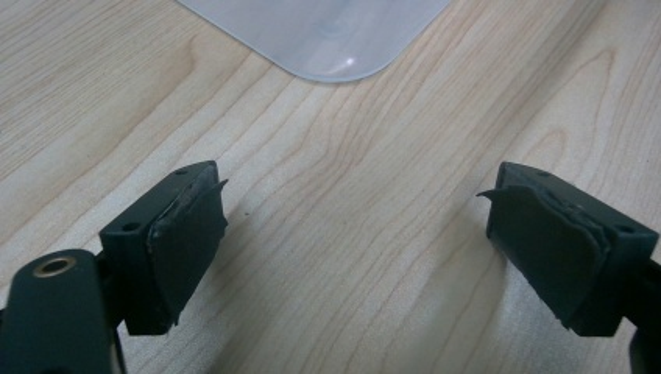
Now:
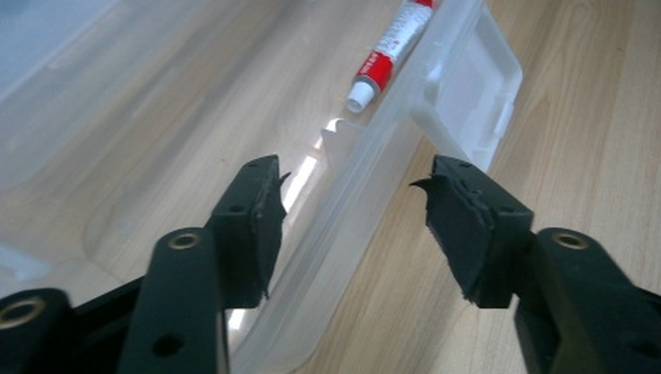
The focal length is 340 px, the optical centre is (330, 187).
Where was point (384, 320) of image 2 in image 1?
[484, 56]
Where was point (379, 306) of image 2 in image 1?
[479, 42]
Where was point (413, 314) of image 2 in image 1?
[523, 56]
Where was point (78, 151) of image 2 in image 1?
out of view
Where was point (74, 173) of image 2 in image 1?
out of view
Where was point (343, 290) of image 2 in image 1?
[433, 20]
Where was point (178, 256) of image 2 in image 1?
on the gripper
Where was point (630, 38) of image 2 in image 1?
out of view
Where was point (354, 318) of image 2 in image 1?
[445, 48]
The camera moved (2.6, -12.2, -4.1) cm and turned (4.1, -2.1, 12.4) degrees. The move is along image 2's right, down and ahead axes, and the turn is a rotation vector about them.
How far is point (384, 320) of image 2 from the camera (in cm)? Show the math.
Match in image 1: (484, 56)
Lens distortion: small
With the camera's turn undone = (484, 56) rotated by (-4.1, 2.1, -12.4) degrees = (466, 51)
Parallax in y = 51 − 320 = -269 px
Pixels from centre = 51 − 187 = -136 px
Depth = (focal length × move down − pixels from centre × move ahead) / parallax = (340 × (-12.2) − (-136) × (-4.1)) / (-269) = (-4148 − 557.6) / (-269) = -4705.6 / (-269) = 17.5 cm
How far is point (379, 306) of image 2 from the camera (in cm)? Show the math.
Match in image 1: (479, 42)
Lens distortion: small
With the camera's turn undone = (479, 42) rotated by (-4.1, 2.1, -12.4) degrees = (457, 39)
Parallax in y = 39 − 306 = -267 px
Pixels from centre = 39 − 187 = -148 px
Depth = (focal length × move down − pixels from centre × move ahead) / parallax = (340 × (-12.2) − (-148) × (-4.1)) / (-267) = (-4148 − 606.8) / (-267) = -4754.8 / (-267) = 17.8 cm
